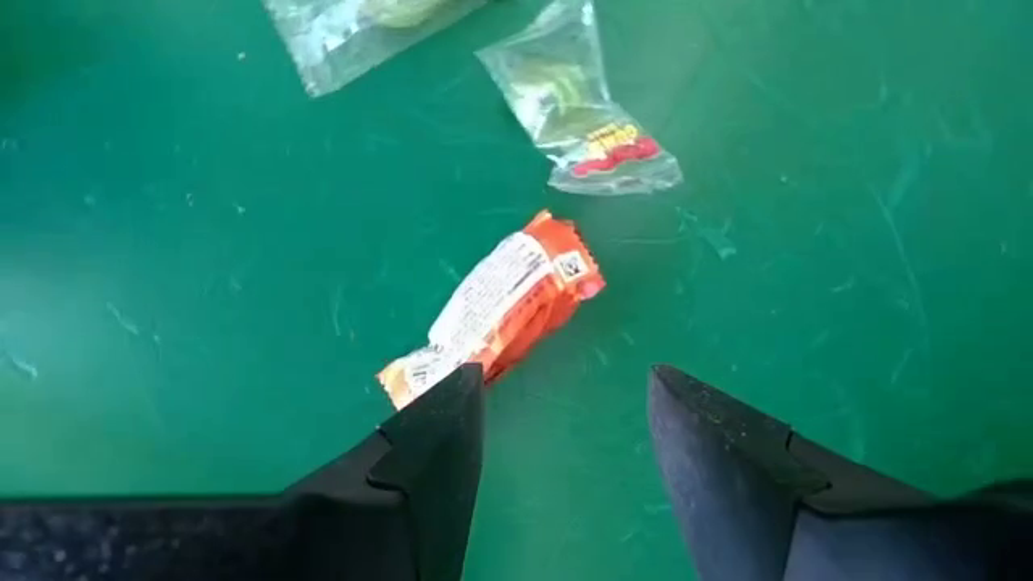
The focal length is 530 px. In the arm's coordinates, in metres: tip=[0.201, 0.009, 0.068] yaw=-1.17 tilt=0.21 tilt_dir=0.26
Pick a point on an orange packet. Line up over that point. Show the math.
Orange packet: pixel (525, 288)
Where the gripper would land: (547, 328)
Error right in the picture ≈ -0.008 m
Error up in the picture ≈ 0.013 m
Picture right, in the arm's axes = (cos(yaw), sin(yaw)) = (cos(-1.17), sin(-1.17)) = (0.390, -0.921)
Picture up, in the arm's axes = (-sin(yaw), cos(yaw)) = (0.921, 0.390)
Move = error right × picture right + error up × picture up = -0.008 × (0.390, -0.921) + 0.013 × (0.921, 0.390) = (0.009, 0.012) m
Target = tip + move = (0.201, 0.009) + (0.009, 0.012) = (0.210, 0.021) m
Distance to move = √(0.009² + 0.012²) = 0.015 m
Lined up already (within 0.02 m)? 0.015 < 0.02, so yes
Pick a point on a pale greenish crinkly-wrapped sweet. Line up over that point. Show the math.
Pale greenish crinkly-wrapped sweet: pixel (342, 34)
Where the gripper would land: (547, 328)
Error right in the picture ≈ -0.064 m
Error up in the picture ≈ 0.092 m
Picture right, in the arm's axes = (cos(yaw), sin(yaw)) = (cos(-1.17), sin(-1.17)) = (0.390, -0.921)
Picture up, in the arm's axes = (-sin(yaw), cos(yaw)) = (0.921, 0.390)
Move = error right × picture right + error up × picture up = -0.064 × (0.390, -0.921) + 0.092 × (0.921, 0.390) = (0.060, 0.095) m
Target = tip + move = (0.201, 0.009) + (0.060, 0.095) = (0.261, 0.104) m
Distance to move = √(0.060² + 0.095²) = 0.112 m
Lined up already (within 0.02 m)? 0.112 ≥ 0.02, so no
